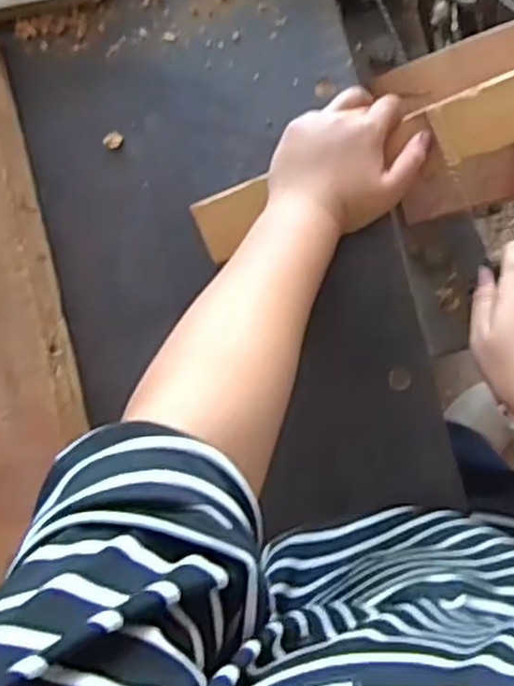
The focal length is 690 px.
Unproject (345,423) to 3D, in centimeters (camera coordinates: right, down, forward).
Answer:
(7.3, 5.8, 56.8)

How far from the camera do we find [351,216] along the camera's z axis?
1.588 ft

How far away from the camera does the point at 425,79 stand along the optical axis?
0.550 metres

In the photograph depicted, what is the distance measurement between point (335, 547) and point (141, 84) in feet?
1.288

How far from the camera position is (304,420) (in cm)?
56.7

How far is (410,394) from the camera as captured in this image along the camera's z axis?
0.565 metres

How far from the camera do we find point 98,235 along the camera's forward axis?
1.934 feet

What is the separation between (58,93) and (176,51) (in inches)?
4.22

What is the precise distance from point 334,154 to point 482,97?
12.3 centimetres

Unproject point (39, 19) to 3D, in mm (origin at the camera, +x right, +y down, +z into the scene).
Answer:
(-185, -279, 586)

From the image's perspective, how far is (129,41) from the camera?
573 mm

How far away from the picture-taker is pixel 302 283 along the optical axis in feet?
1.394

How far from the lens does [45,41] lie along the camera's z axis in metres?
0.591

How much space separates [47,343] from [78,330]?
3.6cm

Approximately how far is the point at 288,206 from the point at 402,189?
0.272ft

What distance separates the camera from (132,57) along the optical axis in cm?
57.3

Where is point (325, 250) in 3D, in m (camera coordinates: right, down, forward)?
(0.046, -0.064, 0.456)
